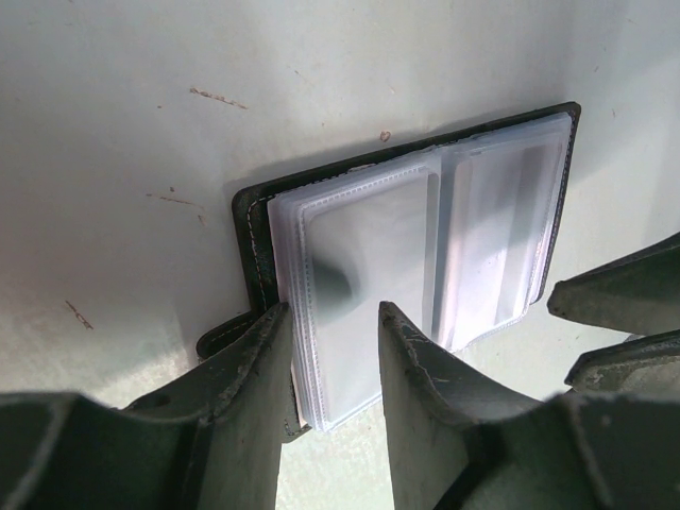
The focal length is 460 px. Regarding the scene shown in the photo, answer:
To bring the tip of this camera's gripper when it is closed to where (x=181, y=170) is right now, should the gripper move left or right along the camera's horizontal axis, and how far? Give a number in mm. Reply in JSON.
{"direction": "left", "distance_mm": 39}

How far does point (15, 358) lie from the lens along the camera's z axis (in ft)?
0.373

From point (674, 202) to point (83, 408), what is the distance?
14.90 inches

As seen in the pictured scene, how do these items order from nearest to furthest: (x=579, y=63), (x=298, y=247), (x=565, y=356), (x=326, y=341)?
(x=298, y=247) → (x=326, y=341) → (x=579, y=63) → (x=565, y=356)

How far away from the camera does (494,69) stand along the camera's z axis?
16.8 centimetres

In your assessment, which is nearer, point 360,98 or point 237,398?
point 237,398

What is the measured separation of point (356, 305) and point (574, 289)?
0.276ft

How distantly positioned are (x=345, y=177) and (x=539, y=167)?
0.305 ft

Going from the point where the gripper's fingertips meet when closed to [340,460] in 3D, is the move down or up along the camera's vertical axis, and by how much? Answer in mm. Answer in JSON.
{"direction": "down", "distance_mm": 78}

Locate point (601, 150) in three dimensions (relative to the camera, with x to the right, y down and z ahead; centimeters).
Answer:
(13.4, -5.4, 23.3)

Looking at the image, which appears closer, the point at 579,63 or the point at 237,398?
the point at 237,398

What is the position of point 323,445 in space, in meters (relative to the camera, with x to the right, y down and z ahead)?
(-0.007, 0.084, 0.200)

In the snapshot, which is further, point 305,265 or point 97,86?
point 305,265

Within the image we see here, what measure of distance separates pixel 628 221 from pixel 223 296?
0.858 feet

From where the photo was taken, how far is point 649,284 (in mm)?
165

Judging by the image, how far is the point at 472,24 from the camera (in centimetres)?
15.4

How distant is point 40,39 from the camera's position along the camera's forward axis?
0.093 meters

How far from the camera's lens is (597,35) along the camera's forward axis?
0.194 meters

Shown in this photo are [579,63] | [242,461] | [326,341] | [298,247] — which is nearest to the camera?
[242,461]

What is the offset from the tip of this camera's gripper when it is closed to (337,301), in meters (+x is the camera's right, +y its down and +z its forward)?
(0.001, -0.003, 0.002)

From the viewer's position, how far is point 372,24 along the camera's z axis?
13.3cm

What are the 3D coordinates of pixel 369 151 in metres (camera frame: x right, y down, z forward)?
(0.010, -0.034, 0.151)

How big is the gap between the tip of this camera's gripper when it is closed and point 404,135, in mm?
64

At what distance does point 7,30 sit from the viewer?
0.293 ft

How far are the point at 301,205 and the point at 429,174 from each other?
5.0 centimetres

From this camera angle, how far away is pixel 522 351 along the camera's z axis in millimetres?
273

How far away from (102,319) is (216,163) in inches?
2.05
